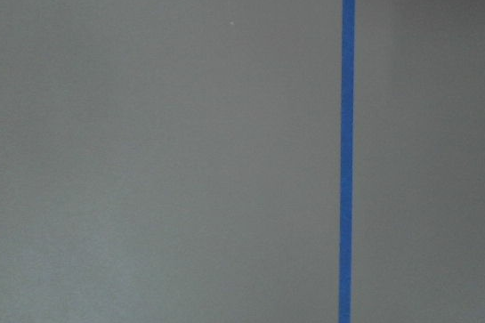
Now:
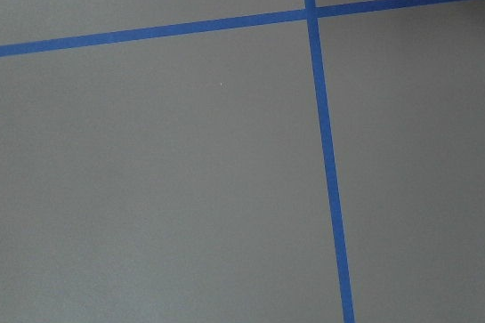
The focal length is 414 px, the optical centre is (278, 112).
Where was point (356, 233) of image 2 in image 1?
[365, 215]
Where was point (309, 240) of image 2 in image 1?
[311, 217]
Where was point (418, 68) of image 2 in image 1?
[463, 37]
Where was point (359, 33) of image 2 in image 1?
out of view
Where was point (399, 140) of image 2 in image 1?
[429, 116]
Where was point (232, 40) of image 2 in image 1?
out of view
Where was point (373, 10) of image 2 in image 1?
out of view
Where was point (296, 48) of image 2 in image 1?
out of view
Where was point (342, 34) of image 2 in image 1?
out of view
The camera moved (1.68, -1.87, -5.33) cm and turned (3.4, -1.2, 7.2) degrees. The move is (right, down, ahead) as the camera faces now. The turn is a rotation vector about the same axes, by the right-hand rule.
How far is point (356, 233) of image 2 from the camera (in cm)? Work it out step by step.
Match in image 1: (365, 215)
Lens distortion: small
Corrected for the turn = (365, 215) rotated by (-3.4, 1.2, -7.2) degrees = (390, 229)
Parallax in x = 390 - 356 = 34 px
Pixels from centre = 390 - 278 = 112 px
Depth = (focal length * move right - pixels from centre * move ahead) / parallax = (414 * 1.68 - 112 * (-5.33)) / 34 = (695.52 - (-596.96)) / 34 = 1292.48 / 34 = 38.0 cm
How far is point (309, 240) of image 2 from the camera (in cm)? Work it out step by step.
Match in image 1: (311, 217)
Lens distortion: small
Corrected for the turn = (311, 217) rotated by (-3.4, 1.2, -7.2) degrees = (335, 238)
Parallax in x = 335 - 309 = 26 px
Pixels from centre = 335 - 278 = 57 px
Depth = (focal length * move right - pixels from centre * move ahead) / parallax = (414 * 1.68 - 57 * (-5.33)) / 26 = (695.52 - (-303.81)) / 26 = 999.33 / 26 = 38.4 cm
